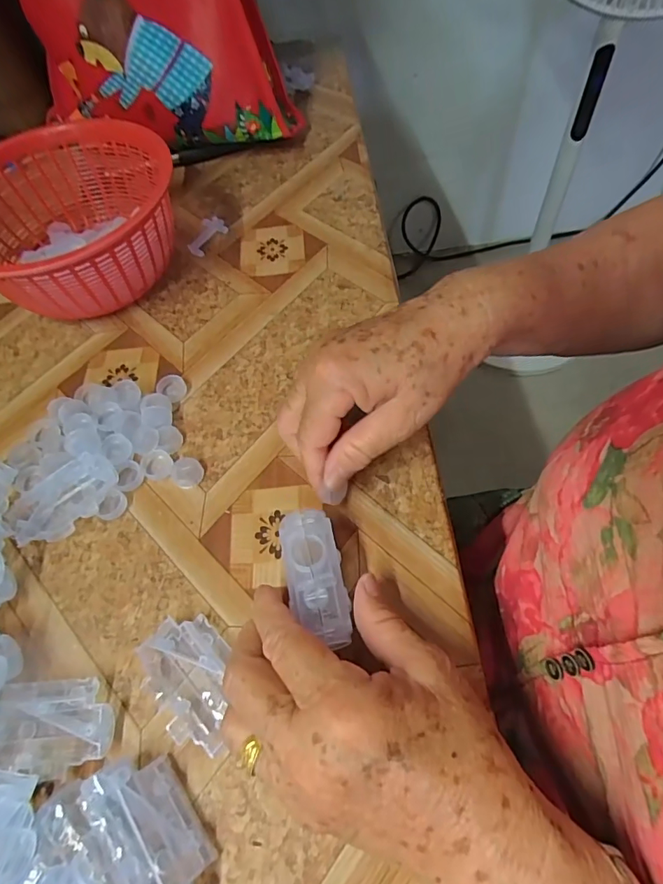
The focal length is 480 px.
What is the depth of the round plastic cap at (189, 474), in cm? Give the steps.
Edge pixels: (171, 472), (204, 472)
Real span ≈ 2.2 cm
Span in pixels = 204 - 171 = 33 px
Depth = focal length · real span / span in pixels = 480 · 2.2 / 33 = 32.0 cm
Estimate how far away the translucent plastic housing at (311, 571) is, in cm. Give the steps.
Edge pixels: (302, 510), (333, 650)
Real span ≈ 7.3 cm
Span in pixels = √((333 - 302)² + (650 - 510)²) = 143 px
Depth = focal length · real span / span in pixels = 480 · 7.3 / 143 = 24.5 cm
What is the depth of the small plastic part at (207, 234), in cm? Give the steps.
Edge pixels: (222, 219), (190, 252)
Real span ≈ 4.4 cm
Span in pixels = √((222 - 190)² + (252 - 219)²) = 46 px
Depth = focal length · real span / span in pixels = 480 · 4.4 / 46 = 45.9 cm
